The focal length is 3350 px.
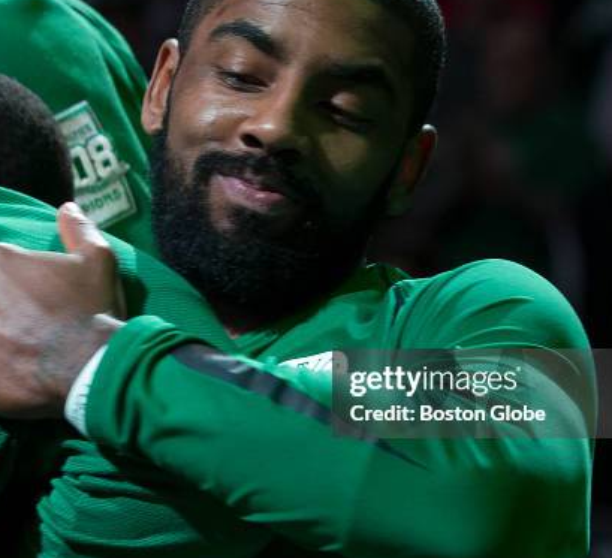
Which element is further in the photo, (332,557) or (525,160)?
(525,160)

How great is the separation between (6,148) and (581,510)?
0.95m

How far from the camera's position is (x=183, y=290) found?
3135mm

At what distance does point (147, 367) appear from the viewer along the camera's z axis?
2.81 meters

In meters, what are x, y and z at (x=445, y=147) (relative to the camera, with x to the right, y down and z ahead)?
(0.36, -0.34, 8.73)

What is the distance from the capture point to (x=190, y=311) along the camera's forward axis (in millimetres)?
3101

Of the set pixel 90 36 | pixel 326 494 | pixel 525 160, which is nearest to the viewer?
pixel 326 494

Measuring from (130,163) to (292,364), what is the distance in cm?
157

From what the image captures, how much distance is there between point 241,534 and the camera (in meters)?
2.92

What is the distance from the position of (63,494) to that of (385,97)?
29.3 inches

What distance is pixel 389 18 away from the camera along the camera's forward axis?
138 inches

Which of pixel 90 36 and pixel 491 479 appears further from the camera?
pixel 90 36

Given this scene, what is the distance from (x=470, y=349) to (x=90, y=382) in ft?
1.24

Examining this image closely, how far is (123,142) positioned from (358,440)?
2.16 metres

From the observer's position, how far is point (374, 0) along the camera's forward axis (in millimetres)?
3490

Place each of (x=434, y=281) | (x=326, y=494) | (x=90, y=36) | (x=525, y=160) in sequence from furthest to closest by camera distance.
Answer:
(x=525, y=160) → (x=90, y=36) → (x=434, y=281) → (x=326, y=494)

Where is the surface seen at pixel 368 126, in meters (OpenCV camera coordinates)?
(0.07, -0.16, 3.52)

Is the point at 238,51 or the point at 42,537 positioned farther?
the point at 238,51

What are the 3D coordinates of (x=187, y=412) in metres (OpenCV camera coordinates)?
(-0.10, 0.11, 2.76)

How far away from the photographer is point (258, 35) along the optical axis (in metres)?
3.50

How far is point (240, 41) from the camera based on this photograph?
3.54m

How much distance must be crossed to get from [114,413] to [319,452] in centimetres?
17

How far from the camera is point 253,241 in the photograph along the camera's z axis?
11.5ft
